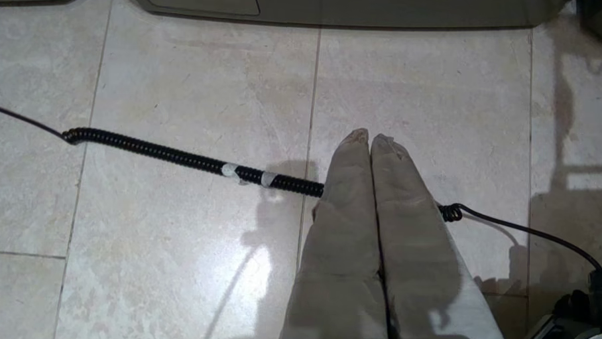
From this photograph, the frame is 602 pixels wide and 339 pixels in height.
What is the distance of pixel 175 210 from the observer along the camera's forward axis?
0.655 m

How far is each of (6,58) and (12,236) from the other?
27.3 cm

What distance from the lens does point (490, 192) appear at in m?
0.631

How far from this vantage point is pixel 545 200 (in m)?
0.623

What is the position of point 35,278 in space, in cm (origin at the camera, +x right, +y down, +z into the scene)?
(-38.7, 15.9, 66.2)

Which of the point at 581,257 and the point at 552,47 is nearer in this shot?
the point at 581,257

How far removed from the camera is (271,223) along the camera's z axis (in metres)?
0.643

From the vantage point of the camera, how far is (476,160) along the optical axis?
0.640m

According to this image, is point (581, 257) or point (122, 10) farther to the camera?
point (122, 10)

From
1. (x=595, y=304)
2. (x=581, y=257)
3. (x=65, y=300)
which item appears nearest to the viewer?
(x=595, y=304)

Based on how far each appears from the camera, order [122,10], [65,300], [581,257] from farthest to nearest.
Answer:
[122,10], [65,300], [581,257]

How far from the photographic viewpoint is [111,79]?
2.271 ft

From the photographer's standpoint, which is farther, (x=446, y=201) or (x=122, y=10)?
(x=122, y=10)

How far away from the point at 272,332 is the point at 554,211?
44.7 cm

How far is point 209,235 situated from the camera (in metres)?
0.647

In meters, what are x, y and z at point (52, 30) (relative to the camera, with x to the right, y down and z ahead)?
(-0.385, -0.217, 0.710)

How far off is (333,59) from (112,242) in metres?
0.427

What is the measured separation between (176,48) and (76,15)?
168mm

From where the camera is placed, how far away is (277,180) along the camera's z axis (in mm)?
626

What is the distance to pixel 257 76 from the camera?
0.682 m

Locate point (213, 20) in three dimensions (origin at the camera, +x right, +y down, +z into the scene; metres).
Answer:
(-0.134, -0.232, 0.697)

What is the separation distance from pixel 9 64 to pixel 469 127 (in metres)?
0.711

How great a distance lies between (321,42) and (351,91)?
0.090 m
